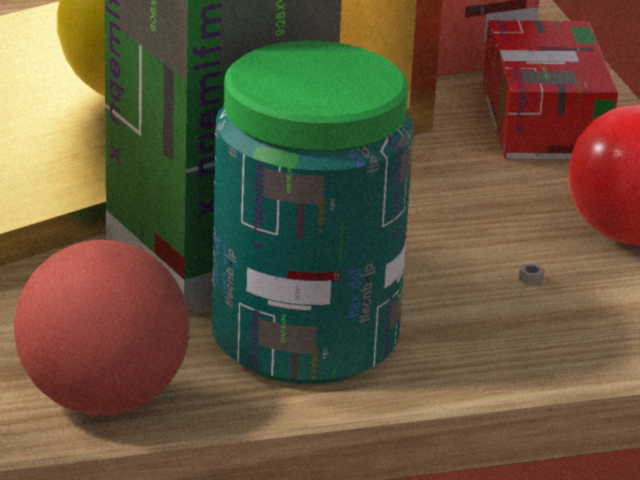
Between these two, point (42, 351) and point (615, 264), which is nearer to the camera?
point (42, 351)

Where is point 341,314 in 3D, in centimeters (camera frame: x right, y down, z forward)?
(0.8, 2.9, 87.9)

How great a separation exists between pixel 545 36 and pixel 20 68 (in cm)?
25.6

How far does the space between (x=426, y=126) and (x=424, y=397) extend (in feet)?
0.758

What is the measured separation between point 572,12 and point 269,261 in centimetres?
220.6

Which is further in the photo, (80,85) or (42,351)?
(80,85)

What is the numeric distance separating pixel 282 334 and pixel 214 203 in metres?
0.058

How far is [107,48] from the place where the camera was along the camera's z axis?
3.091 feet

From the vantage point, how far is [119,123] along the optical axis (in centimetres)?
95.0

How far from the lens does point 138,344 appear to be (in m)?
0.838

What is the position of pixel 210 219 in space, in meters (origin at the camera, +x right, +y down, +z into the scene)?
(-0.045, -0.008, 0.927)

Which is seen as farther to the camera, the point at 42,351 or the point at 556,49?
the point at 556,49

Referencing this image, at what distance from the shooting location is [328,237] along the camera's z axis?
860 mm

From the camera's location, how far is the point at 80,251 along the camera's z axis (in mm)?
852

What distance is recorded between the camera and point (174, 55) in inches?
35.14

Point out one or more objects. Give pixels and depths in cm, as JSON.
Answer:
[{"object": "box", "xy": [544, 85], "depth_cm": 106.2}, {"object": "nut", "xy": [531, 274], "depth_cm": 97.1}]

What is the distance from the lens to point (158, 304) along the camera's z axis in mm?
845

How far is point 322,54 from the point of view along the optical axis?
88.7cm
